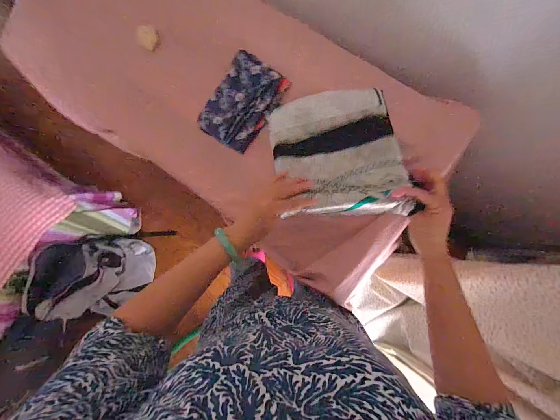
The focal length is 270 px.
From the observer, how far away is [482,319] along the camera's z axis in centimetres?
53.2

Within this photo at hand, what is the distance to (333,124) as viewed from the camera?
0.537 m

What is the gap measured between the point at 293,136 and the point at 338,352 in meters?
0.411

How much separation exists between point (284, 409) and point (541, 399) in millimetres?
501

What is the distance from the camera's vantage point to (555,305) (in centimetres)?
41.2

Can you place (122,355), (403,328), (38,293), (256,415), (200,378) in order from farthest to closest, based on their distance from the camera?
(403,328) → (122,355) → (38,293) → (200,378) → (256,415)

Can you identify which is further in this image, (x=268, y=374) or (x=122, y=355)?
(x=122, y=355)

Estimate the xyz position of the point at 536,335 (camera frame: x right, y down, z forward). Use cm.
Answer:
(41.8, 20.6, 44.3)

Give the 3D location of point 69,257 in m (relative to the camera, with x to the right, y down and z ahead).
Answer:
(-0.228, 0.051, 0.294)

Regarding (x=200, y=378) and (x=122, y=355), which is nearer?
(x=200, y=378)

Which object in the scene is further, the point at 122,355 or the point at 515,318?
the point at 515,318

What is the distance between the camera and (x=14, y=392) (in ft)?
0.794

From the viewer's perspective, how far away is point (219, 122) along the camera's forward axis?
0.593 metres

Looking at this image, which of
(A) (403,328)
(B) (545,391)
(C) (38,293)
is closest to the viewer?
(C) (38,293)

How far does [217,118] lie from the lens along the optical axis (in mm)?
594

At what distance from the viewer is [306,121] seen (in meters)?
0.552

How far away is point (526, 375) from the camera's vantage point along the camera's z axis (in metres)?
0.461

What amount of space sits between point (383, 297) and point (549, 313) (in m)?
0.548

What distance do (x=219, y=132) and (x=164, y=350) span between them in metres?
0.428

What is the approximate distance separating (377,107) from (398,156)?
0.336ft

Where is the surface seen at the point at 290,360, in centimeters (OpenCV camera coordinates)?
(1.1, 15.0, 27.0)

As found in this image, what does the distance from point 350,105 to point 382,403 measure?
18.51 inches

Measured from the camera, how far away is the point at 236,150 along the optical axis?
0.586 meters
